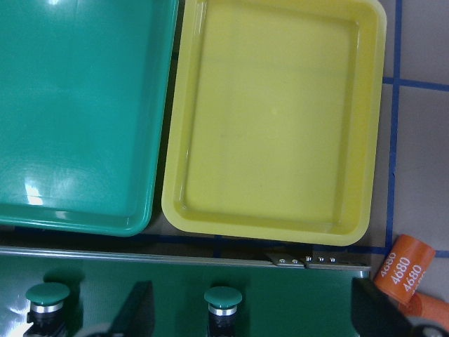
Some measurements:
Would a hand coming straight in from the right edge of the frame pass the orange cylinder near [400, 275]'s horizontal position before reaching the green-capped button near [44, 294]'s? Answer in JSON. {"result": "yes"}
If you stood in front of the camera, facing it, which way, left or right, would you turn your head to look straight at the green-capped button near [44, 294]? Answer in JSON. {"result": "right"}
